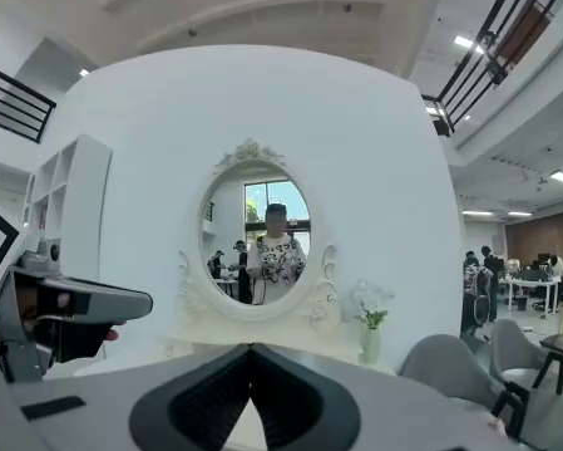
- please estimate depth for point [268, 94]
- approx. 84.0 cm
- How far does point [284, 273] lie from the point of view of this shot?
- approx. 69.7 cm
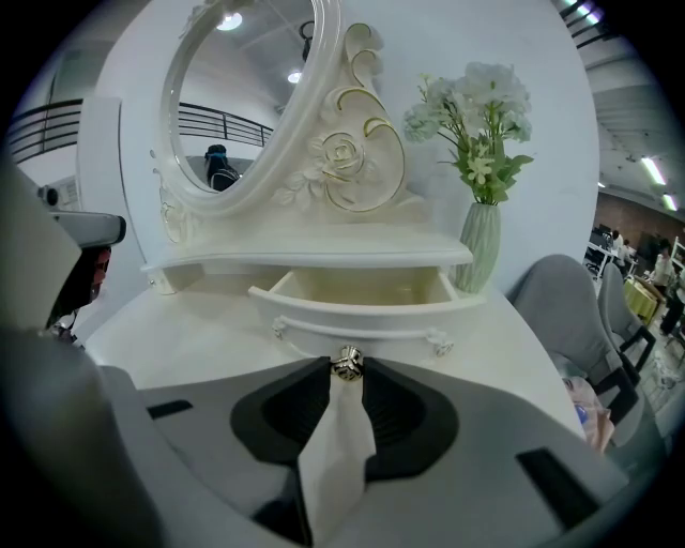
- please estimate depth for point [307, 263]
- approx. 13.8 cm
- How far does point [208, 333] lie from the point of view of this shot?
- approx. 18.6 cm
